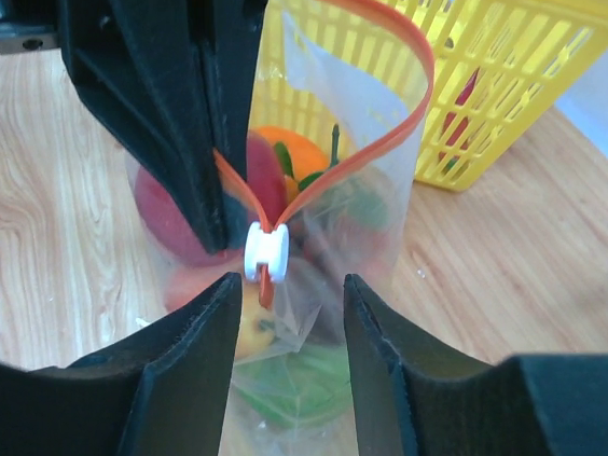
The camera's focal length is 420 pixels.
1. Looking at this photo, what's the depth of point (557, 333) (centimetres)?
38 centimetres
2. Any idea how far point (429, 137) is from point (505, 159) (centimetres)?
18 centimetres
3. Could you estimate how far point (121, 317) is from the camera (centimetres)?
33 centimetres
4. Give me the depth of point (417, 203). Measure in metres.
0.45 metres
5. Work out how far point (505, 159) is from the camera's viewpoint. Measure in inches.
20 inches
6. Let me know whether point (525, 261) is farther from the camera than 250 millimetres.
Yes
